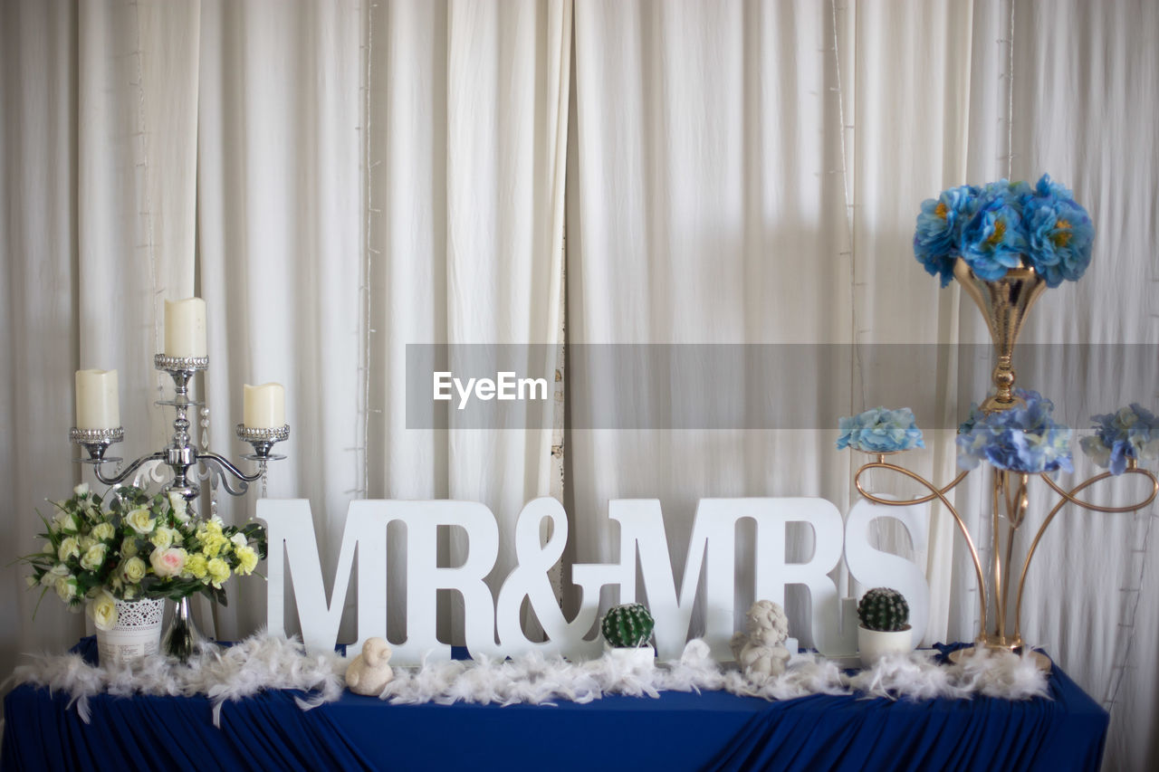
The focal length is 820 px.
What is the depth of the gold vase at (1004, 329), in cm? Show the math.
Edges: (962, 258), (994, 411)
Actual span ≈ 29.2 cm
Span in pixels = √((994 - 962)² + (411 - 258)²) = 156 px
Depth = focal length × actual span / span in pixels = 820 × 29.2 / 156 = 153.5 cm
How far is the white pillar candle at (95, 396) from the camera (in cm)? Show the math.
Edges: (97, 368), (97, 429)
Actual span ≈ 11.7 cm
Span in pixels = 429 - 368 = 61 px
Depth = focal length × actual span / span in pixels = 820 × 11.7 / 61 = 157.3 cm
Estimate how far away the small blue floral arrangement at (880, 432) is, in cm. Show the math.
Edges: (839, 430), (922, 432)
Actual span ≈ 15.6 cm
Span in pixels = √((922 - 839)² + (432 - 430)²) = 83 px
Depth = focal length × actual span / span in pixels = 820 × 15.6 / 83 = 154.1 cm
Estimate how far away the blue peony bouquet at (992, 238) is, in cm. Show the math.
Edges: (915, 230), (1094, 231)
Actual span ≈ 31.3 cm
Span in pixels = √((1094 - 915)² + (231 - 230)²) = 179 px
Depth = focal length × actual span / span in pixels = 820 × 31.3 / 179 = 143.4 cm
